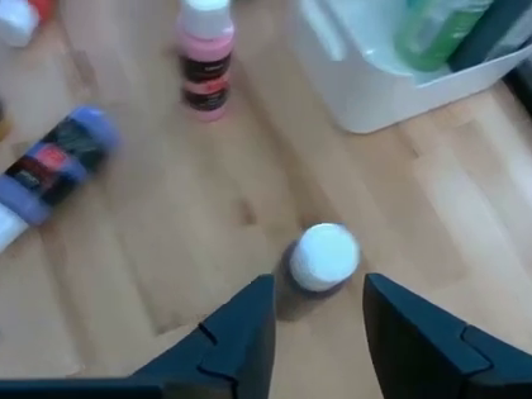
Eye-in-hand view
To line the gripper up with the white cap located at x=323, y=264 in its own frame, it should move 0.4 cm right and 2.3 cm down.
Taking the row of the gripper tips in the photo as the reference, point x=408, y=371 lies below it.
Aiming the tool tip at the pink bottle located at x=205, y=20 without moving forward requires 5.6 cm left and 8.1 cm up.
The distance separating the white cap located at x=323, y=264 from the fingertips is 6.8 cm.
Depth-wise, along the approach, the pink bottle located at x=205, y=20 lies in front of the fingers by 15.3 cm.
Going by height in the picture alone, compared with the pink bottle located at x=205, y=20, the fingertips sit lower.
